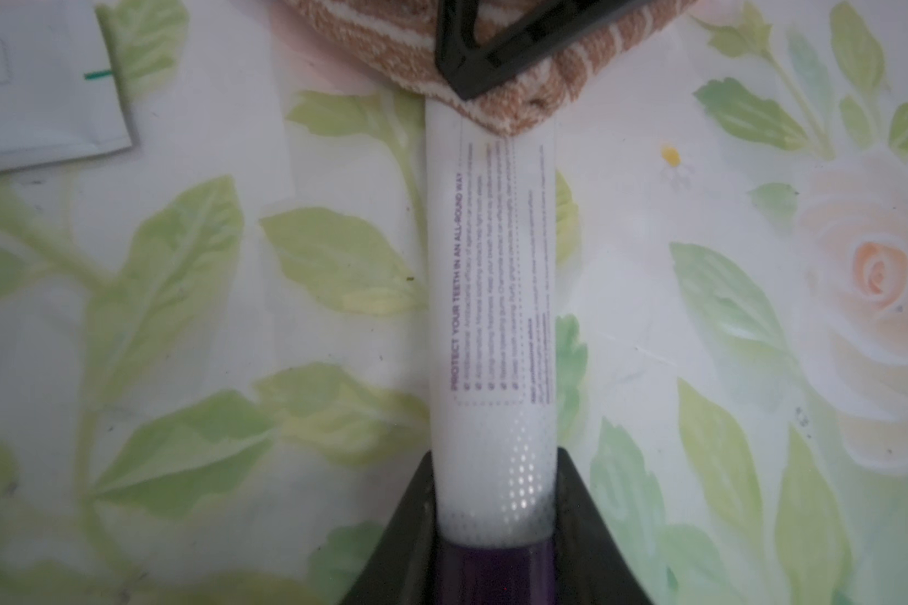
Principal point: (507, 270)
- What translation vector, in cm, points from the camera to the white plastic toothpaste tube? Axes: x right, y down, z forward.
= [-0.4, -2.5, 11.0]
